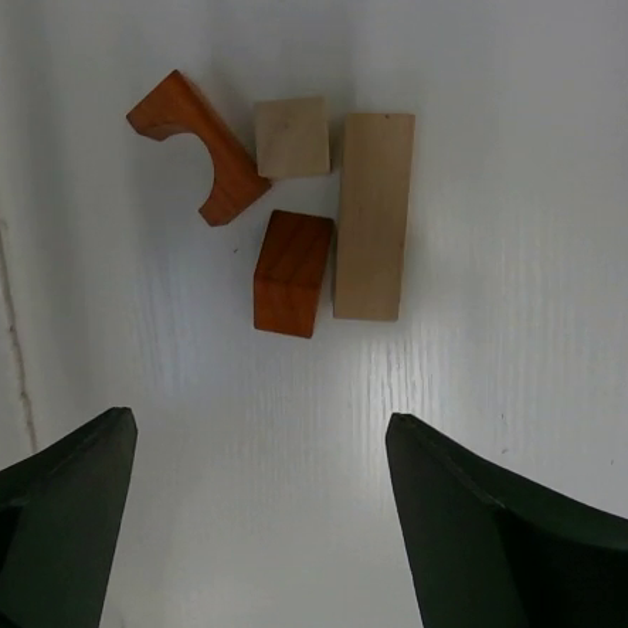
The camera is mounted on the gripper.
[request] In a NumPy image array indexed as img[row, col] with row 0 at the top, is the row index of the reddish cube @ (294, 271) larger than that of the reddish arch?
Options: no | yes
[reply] yes
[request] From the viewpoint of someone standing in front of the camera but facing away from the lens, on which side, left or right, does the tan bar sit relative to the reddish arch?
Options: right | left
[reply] right
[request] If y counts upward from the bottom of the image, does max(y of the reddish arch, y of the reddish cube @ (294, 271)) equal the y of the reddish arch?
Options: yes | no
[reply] yes
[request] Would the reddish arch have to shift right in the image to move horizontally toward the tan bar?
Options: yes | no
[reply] yes
